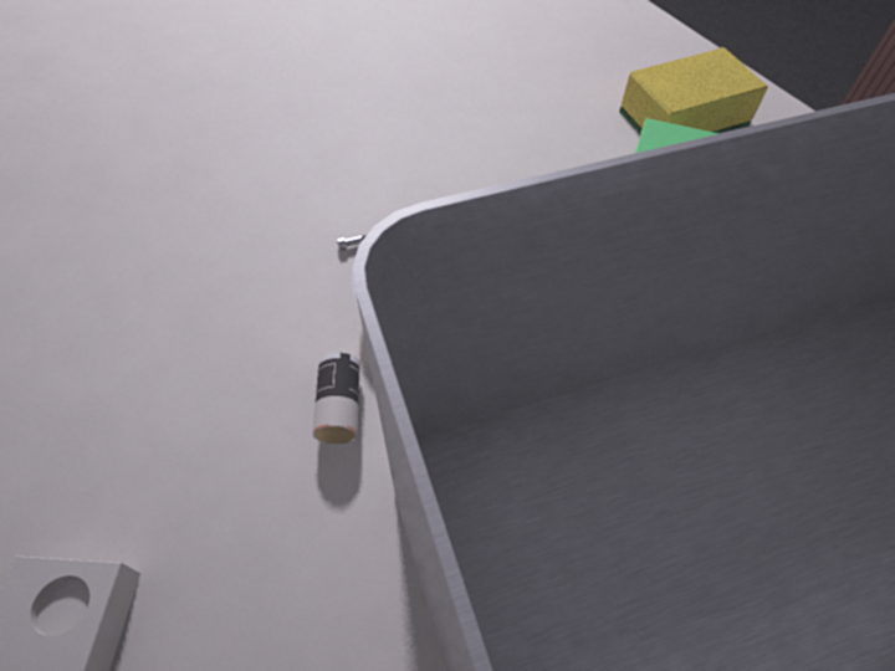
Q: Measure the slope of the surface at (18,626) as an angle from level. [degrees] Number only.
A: 0
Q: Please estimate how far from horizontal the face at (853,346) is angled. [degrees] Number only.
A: 0
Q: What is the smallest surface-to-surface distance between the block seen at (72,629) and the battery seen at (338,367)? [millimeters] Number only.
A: 113
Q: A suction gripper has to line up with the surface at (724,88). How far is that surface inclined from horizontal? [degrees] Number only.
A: 0
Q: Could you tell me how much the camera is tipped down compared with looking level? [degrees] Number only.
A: 56
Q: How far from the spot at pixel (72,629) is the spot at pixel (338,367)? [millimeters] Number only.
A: 183
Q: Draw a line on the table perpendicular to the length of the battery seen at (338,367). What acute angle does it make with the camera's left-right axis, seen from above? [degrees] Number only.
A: 3
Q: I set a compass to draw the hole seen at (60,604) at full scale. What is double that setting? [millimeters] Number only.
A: 27
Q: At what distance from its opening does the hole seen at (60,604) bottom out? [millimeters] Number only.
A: 6
